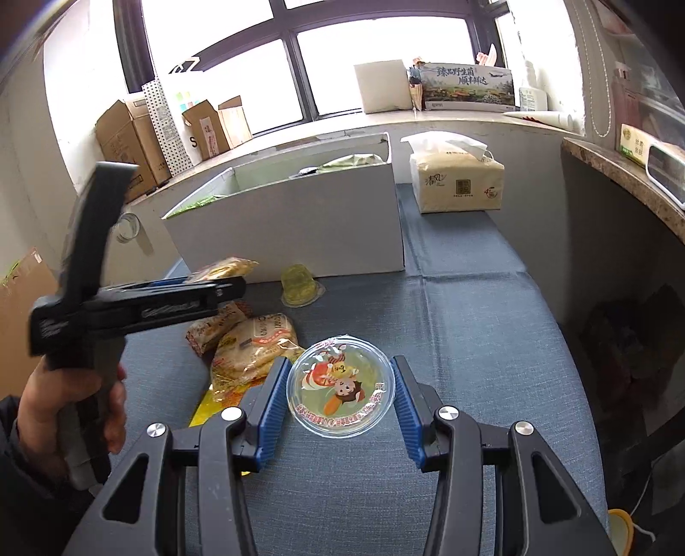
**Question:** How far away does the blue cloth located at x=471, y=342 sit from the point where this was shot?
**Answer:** 19 centimeters

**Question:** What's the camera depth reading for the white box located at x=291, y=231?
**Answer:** 27 centimeters

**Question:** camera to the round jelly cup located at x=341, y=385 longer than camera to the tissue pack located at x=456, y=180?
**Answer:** No

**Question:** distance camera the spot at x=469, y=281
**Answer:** 25 centimeters

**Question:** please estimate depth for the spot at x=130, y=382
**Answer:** 24 centimeters

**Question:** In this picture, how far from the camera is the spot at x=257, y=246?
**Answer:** 29 centimeters

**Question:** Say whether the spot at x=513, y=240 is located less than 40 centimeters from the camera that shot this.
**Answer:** No

